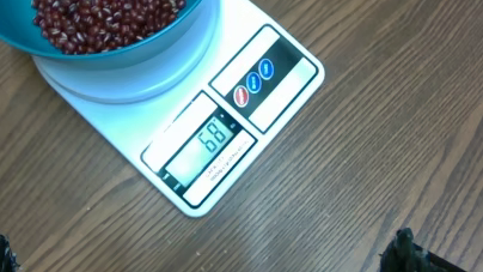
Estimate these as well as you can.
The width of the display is 21 mm.
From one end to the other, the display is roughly 50 mm.
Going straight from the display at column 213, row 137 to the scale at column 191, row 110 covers 25 mm.
